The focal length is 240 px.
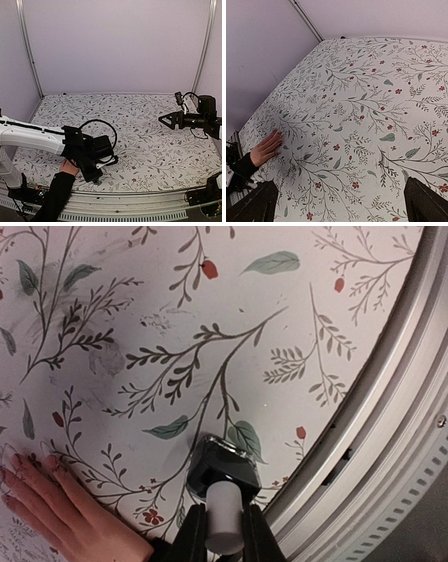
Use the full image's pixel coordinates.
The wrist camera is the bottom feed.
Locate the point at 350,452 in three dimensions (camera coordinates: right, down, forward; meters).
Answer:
(0.082, 0.038, 0.142)

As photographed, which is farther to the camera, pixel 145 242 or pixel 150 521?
pixel 150 521

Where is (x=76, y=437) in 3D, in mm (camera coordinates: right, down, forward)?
(-98, 29, 140)

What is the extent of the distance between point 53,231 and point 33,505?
19.6 cm

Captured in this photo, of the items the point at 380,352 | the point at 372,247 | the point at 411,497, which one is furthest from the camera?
the point at 411,497

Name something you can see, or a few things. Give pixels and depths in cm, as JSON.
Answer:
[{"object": "nails", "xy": [52, 461], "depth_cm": 13.7}, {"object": "small dark bottle", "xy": [224, 466], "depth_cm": 11.0}, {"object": "white cap", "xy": [226, 512], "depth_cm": 8.3}]

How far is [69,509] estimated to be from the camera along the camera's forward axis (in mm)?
141

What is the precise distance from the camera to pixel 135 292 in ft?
0.38

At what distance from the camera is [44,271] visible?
0.11 m

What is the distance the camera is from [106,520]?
14.5cm

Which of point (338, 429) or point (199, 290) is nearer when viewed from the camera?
point (199, 290)

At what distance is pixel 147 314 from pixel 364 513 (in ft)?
0.69

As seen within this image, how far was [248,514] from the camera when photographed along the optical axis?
80mm

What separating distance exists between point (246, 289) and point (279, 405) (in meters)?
0.06

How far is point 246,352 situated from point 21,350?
14.7 cm

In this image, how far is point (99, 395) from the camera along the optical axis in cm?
13.1

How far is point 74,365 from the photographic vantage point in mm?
126

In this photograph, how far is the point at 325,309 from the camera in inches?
4.62
